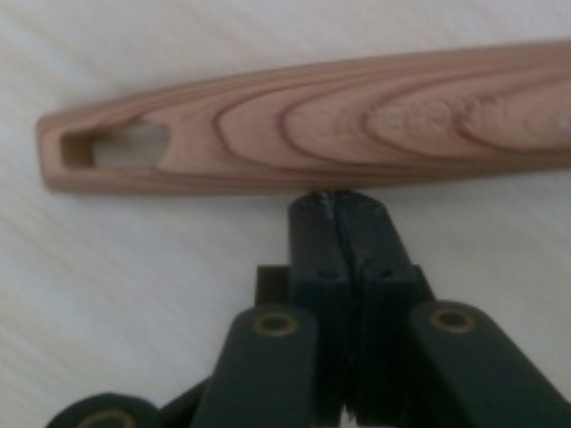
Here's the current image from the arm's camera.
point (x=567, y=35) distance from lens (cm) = 11
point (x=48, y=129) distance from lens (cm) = 11
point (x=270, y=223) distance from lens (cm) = 11
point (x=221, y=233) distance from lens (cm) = 13
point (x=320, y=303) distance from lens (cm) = 8
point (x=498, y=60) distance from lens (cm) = 10
